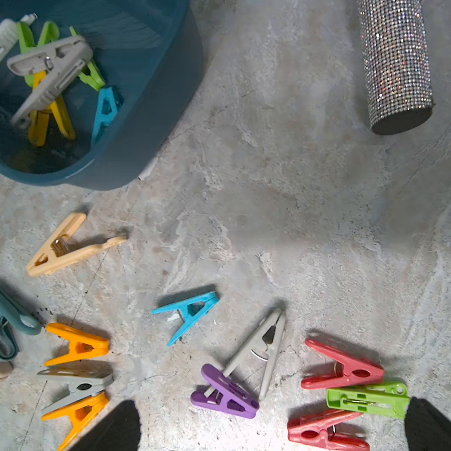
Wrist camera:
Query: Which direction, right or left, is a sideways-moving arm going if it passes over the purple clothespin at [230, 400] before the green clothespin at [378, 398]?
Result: right
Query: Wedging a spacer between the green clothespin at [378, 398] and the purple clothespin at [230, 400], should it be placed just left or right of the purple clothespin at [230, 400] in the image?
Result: right
